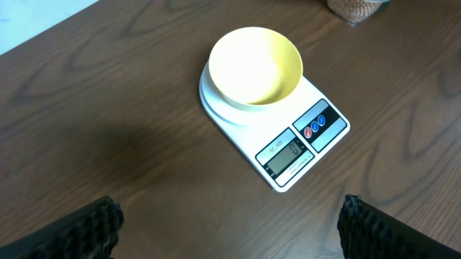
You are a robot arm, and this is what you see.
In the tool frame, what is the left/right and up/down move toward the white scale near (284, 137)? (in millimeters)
It's 72 mm to the right and 82 mm down in the gripper's frame.
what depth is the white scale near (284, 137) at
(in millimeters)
It's about 328 mm away.
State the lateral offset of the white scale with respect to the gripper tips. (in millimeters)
72 mm to the right, roughly.
